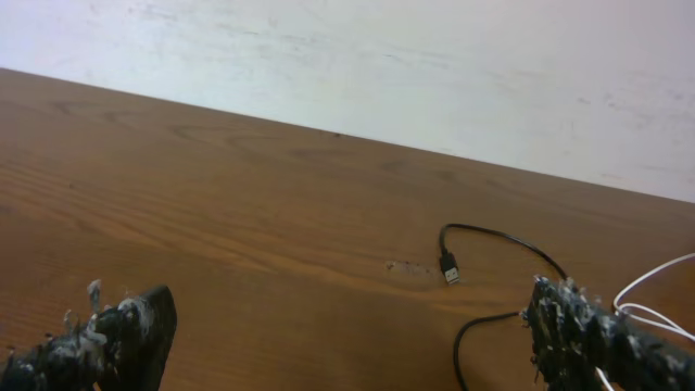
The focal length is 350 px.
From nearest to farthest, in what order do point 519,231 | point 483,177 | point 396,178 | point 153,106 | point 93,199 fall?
1. point 93,199
2. point 519,231
3. point 396,178
4. point 483,177
5. point 153,106

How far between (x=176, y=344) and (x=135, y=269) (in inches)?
3.56

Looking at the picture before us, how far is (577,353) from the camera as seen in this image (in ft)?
0.258

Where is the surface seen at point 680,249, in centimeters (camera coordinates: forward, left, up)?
(46.2, -44.5, -7.3)

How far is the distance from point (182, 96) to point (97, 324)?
2.093 ft

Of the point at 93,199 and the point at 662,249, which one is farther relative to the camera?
the point at 662,249

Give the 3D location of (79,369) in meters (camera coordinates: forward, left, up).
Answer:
(0.062, 0.047, -0.031)

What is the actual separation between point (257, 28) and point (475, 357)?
1.751 ft

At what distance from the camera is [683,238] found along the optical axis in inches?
19.24

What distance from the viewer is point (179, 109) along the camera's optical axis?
61.1cm

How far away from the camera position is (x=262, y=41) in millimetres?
561

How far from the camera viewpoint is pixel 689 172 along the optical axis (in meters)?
0.579

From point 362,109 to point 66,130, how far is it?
437 mm

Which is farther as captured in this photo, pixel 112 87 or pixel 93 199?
pixel 112 87

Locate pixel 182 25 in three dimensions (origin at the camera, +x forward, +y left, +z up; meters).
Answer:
(0.564, 0.260, 0.272)

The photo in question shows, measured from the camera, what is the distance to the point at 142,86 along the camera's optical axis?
0.628m

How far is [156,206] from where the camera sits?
0.380 metres

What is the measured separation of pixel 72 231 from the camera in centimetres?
33.1

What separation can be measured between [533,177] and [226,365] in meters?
0.549

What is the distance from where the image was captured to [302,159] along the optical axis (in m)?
0.521

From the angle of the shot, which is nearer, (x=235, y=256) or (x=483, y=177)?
(x=235, y=256)

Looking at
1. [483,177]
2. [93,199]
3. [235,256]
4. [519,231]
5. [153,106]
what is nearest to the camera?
[235,256]

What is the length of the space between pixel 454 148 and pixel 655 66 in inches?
11.87
